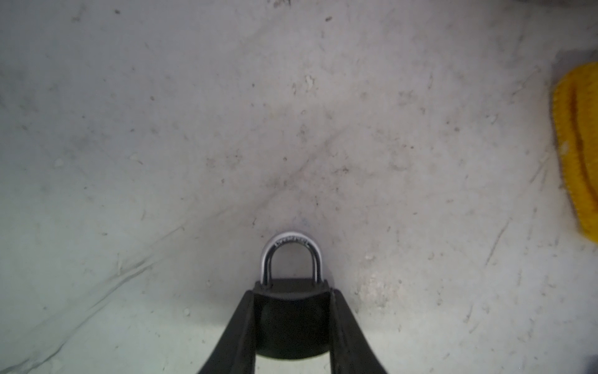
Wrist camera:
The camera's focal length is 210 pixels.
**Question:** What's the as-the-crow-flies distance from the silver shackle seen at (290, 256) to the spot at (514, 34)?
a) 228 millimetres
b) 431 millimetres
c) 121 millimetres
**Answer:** c

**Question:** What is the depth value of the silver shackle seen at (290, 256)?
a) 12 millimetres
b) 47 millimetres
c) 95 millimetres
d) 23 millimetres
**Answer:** c

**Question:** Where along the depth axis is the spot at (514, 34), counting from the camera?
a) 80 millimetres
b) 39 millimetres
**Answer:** a

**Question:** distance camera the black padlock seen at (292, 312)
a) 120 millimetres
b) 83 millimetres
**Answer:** b

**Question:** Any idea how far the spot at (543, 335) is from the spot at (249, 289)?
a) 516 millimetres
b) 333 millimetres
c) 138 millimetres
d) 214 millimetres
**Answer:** c

